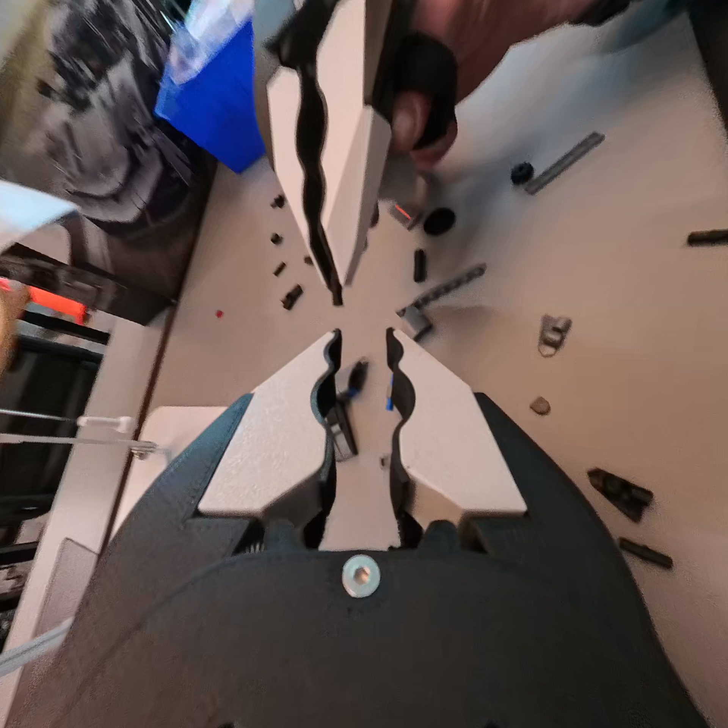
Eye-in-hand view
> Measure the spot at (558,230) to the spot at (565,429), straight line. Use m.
0.120 metres
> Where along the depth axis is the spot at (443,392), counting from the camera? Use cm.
9.4 centimetres
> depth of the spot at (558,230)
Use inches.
7.4 inches
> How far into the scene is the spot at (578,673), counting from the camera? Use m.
0.040 metres
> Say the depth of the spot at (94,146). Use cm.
34.0 centimetres
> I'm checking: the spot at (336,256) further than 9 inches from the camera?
No
